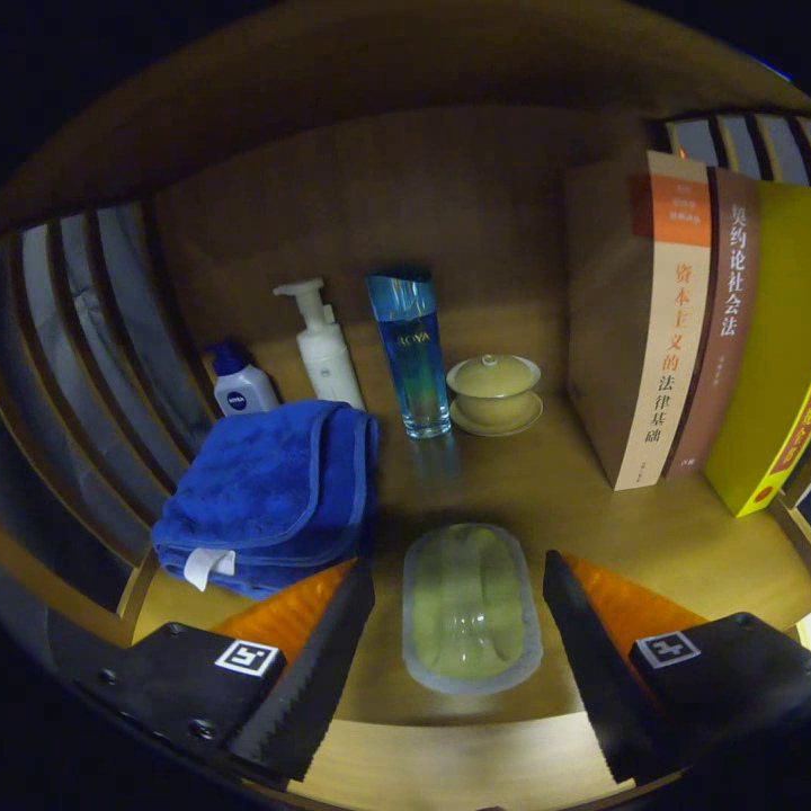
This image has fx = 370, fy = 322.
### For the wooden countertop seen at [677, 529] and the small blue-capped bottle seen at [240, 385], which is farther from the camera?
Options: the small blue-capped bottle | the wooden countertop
the small blue-capped bottle

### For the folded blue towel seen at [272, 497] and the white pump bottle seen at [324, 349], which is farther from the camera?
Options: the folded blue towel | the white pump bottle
the white pump bottle

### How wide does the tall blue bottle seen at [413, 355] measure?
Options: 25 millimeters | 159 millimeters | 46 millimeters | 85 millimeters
46 millimeters

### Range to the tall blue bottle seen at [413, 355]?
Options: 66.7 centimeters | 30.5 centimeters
30.5 centimeters

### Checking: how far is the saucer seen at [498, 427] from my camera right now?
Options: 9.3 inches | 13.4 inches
13.4 inches

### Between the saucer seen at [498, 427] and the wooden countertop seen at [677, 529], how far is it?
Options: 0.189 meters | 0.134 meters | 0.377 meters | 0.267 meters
0.189 meters

